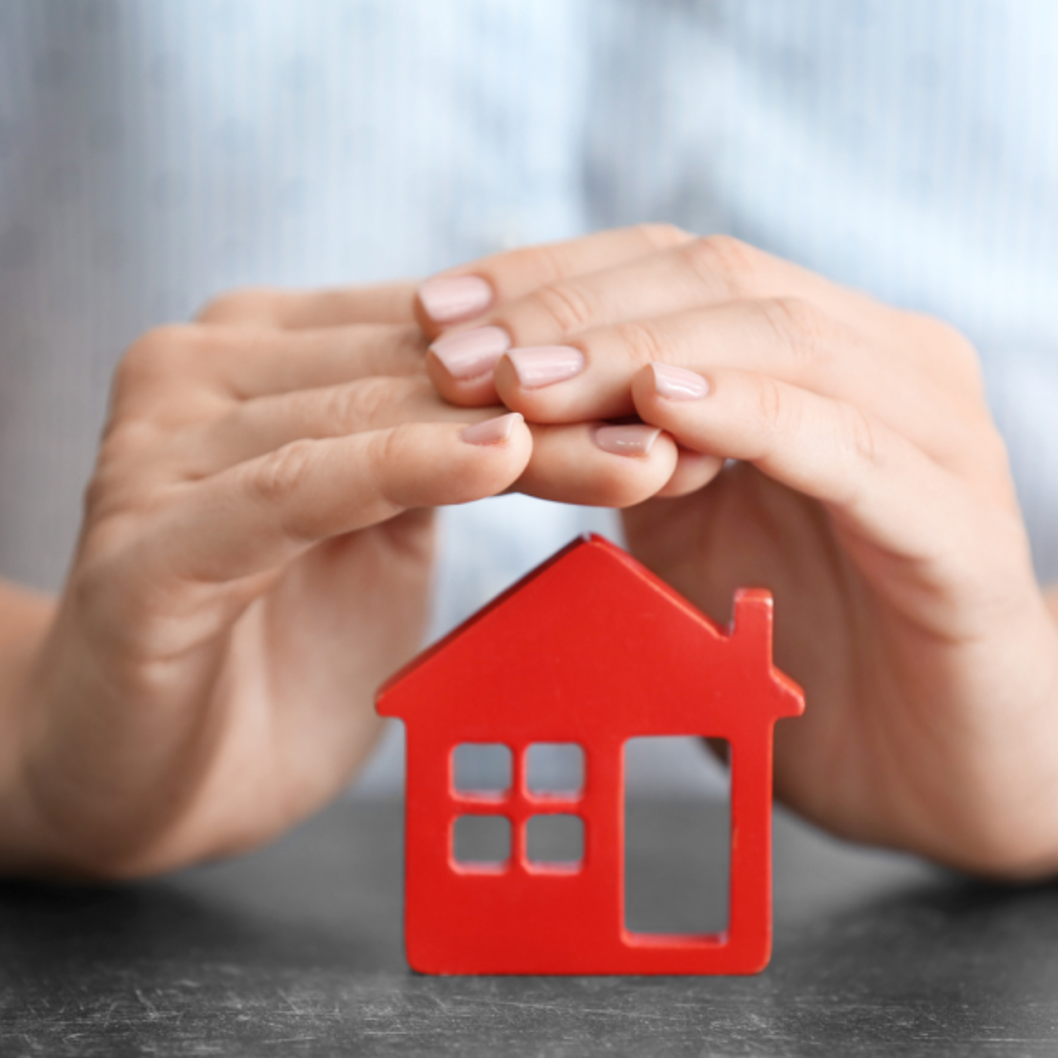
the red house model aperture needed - 6.1 cm
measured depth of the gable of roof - 24.3 cm
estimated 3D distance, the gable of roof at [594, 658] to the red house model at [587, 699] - 0.6 cm
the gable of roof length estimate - 5.7 cm
